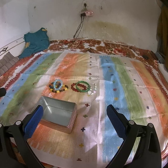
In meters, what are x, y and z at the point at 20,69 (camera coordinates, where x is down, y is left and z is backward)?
(-0.135, 0.571, -0.538)

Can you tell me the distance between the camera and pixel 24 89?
0.367 meters

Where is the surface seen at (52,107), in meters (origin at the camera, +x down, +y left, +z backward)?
(0.098, 0.130, -0.302)

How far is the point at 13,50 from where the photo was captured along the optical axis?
0.674 metres

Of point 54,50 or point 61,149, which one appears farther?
point 54,50

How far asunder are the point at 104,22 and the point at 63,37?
627 mm

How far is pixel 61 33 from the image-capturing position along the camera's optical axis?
37.58 inches

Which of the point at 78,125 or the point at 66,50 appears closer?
the point at 78,125

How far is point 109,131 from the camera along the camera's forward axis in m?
0.238

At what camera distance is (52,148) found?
0.170 metres

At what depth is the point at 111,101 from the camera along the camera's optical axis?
1.143 ft

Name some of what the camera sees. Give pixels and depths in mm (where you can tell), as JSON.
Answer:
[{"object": "red bead bracelet", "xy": [75, 87]}, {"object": "white pearl bracelet", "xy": [92, 89]}, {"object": "striped cloth", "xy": [121, 77], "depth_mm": 482}, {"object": "striped cushion", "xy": [4, 66]}, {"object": "green bangle", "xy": [82, 86]}, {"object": "light blue bead bracelet", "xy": [57, 85]}]

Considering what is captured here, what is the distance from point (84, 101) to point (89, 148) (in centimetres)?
20.0

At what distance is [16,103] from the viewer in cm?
28.7

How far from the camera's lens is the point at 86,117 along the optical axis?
276mm

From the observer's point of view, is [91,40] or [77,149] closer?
[77,149]

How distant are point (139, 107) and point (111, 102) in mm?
154

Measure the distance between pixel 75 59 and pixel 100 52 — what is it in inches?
12.45
